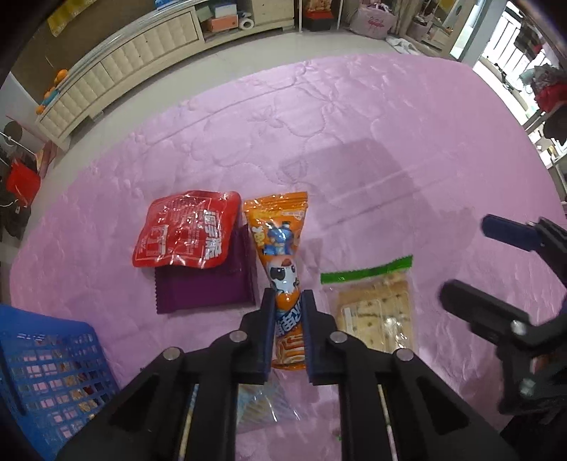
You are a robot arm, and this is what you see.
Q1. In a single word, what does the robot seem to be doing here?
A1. Grasping

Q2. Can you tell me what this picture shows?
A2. A dark gripper reaches toward several small, colourful packets on a pink surface, with a blue basket at the left edge.

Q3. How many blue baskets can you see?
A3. Just one

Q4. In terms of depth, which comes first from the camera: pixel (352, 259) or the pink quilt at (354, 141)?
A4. pixel (352, 259)

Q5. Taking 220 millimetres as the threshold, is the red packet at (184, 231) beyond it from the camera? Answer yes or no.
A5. no

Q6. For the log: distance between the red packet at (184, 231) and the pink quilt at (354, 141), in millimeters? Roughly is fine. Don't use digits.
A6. one hundred forty-two millimetres

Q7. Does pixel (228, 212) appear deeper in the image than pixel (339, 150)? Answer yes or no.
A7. no

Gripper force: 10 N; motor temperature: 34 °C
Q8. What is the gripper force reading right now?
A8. 10 N

